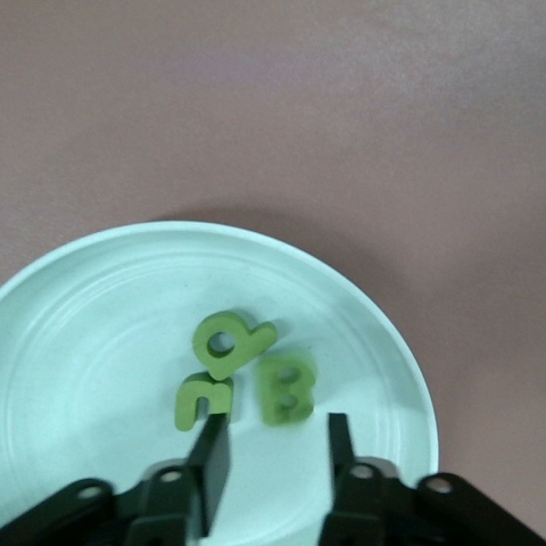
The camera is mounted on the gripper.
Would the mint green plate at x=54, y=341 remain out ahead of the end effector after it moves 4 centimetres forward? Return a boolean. False
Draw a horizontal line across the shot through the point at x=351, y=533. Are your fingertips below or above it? Above
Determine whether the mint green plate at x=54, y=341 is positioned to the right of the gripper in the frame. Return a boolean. False
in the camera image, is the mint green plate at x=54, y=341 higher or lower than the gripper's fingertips Higher
